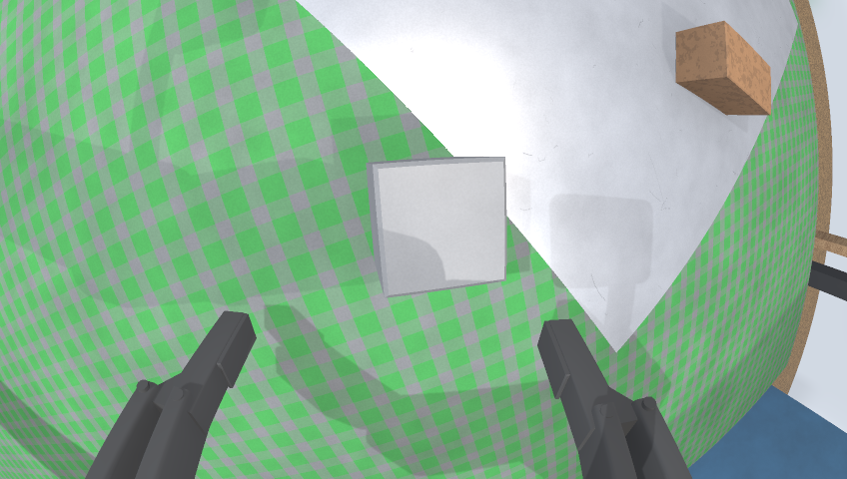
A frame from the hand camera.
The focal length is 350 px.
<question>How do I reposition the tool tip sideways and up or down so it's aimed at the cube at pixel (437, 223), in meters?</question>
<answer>0.015 right, 0.042 up</answer>
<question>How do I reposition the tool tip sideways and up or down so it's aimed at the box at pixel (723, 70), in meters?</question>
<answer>0.169 right, 0.108 up</answer>
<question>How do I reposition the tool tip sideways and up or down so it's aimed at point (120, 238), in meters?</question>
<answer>0.125 left, 0.033 up</answer>
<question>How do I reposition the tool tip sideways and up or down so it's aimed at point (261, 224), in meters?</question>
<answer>0.054 left, 0.031 up</answer>
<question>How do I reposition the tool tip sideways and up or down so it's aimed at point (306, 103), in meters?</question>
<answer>0.035 left, 0.075 up</answer>
